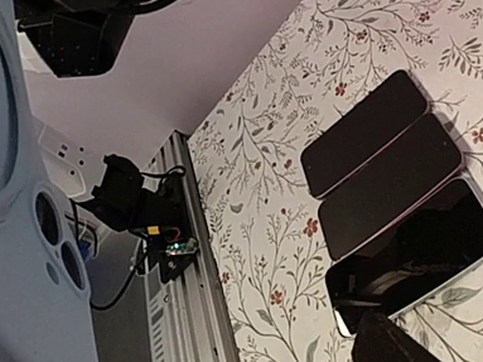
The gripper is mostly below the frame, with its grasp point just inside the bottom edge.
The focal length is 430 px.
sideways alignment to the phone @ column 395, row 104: 18.7 cm to the right.
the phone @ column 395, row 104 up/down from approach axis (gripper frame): 5.4 cm down.
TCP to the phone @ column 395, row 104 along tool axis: 28.8 cm.
